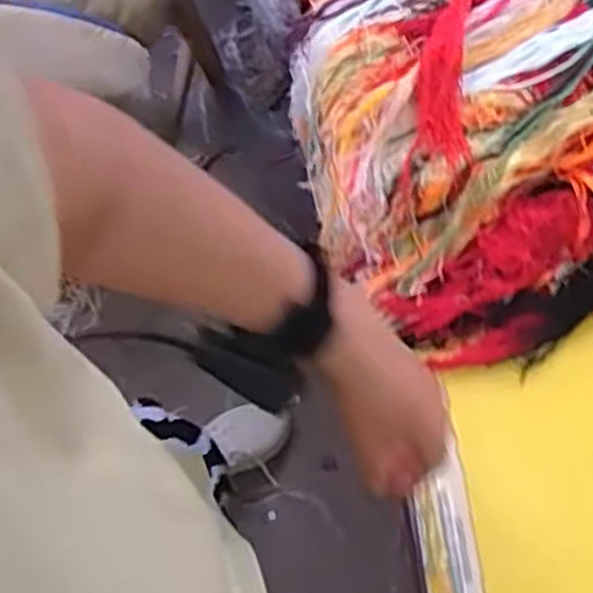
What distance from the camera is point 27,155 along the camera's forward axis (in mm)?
253

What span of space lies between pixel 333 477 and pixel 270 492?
10.1 cm

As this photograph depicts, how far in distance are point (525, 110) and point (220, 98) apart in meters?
0.860

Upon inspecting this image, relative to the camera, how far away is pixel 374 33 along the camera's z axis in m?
0.722

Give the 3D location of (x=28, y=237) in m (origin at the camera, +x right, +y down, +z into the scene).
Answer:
(-0.082, -0.019, 0.262)

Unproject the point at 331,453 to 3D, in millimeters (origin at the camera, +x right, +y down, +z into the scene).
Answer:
(61, 251, 1327)

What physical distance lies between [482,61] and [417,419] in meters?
0.331

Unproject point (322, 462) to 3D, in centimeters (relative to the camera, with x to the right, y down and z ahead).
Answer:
(4.5, 26.6, 132.8)

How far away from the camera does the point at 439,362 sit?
0.680m

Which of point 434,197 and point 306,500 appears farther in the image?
point 306,500

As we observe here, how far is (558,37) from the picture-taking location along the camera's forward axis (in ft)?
2.225

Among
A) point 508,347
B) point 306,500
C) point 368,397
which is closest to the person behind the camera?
point 368,397

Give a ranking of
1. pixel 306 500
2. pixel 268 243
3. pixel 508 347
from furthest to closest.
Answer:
1. pixel 306 500
2. pixel 508 347
3. pixel 268 243

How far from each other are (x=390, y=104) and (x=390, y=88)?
0.046 feet

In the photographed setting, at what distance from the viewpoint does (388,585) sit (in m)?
1.250

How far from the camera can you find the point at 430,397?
0.534 metres

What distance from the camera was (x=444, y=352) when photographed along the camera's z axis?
68.0cm

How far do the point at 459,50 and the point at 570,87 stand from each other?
10.2 centimetres

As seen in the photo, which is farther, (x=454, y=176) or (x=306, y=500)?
(x=306, y=500)

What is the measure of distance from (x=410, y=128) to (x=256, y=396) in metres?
0.297

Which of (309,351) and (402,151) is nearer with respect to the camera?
(309,351)

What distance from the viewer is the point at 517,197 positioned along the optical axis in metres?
0.697

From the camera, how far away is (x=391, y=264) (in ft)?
2.283
